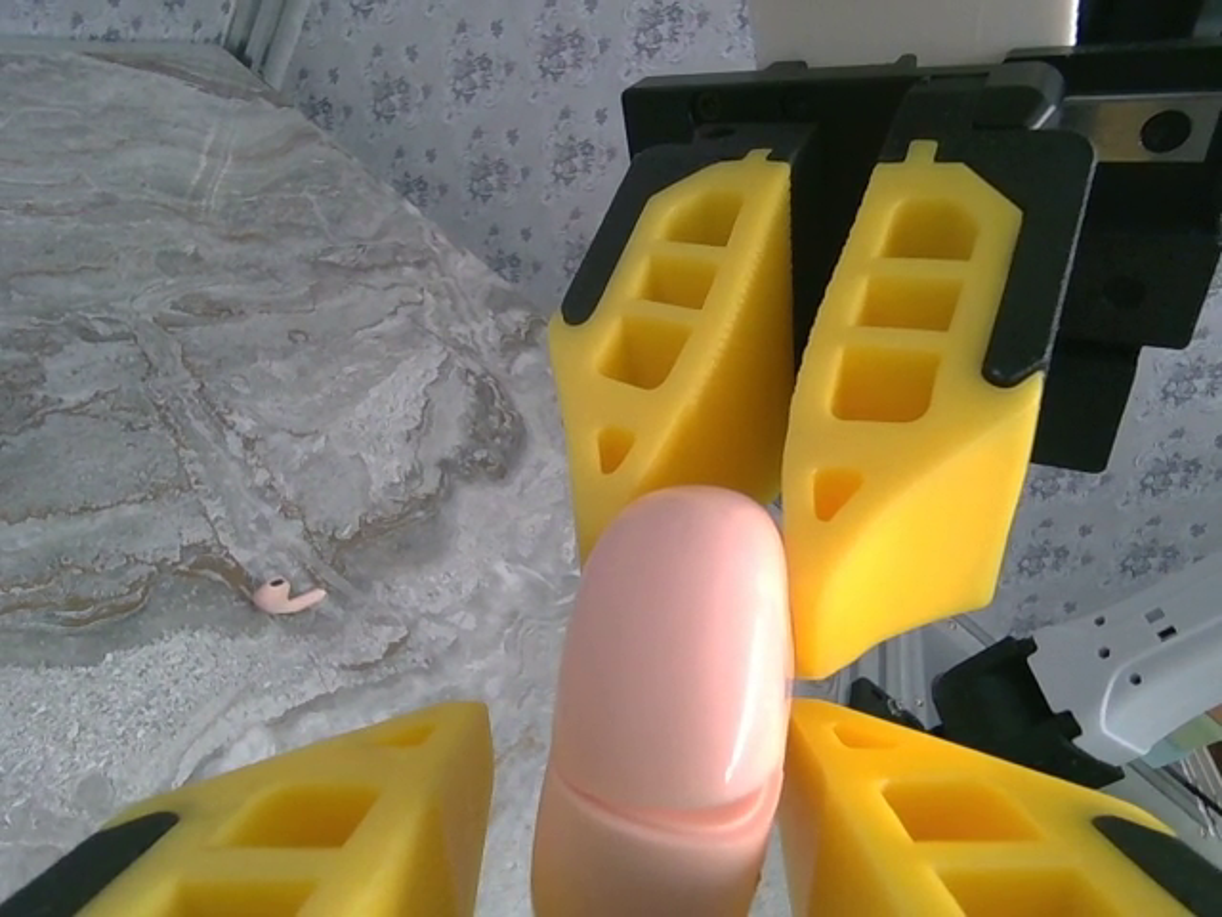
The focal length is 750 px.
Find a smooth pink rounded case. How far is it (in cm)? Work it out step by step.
Position in the image: (678, 709)
Edge pixels: (558, 692), (787, 725)
Size in pixels = √((787 − 558)² + (725 − 692)²) = 231 px
True size ≈ 2.2 cm
Depth = focal length × true size ÷ size in pixels = 750 × 2.2 ÷ 231 = 7.1 cm
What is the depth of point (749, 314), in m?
0.10
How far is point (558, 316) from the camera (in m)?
0.11
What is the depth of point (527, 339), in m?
0.62
